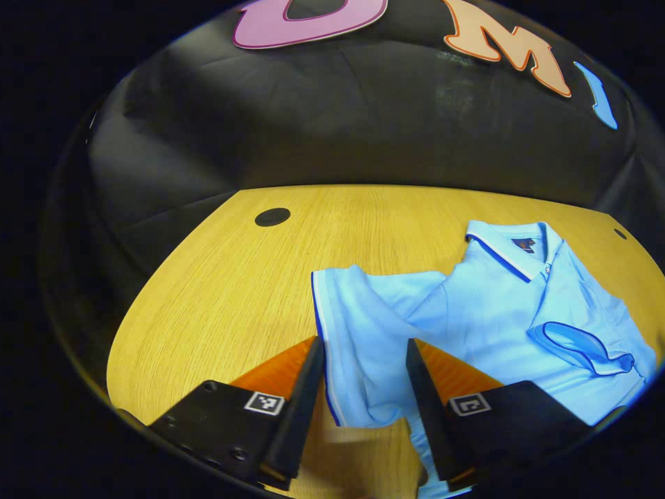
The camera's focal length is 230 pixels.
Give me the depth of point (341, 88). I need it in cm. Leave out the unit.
25
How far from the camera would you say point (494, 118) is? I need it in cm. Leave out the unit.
24
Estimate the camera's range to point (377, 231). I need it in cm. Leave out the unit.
25
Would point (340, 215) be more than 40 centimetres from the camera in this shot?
nope
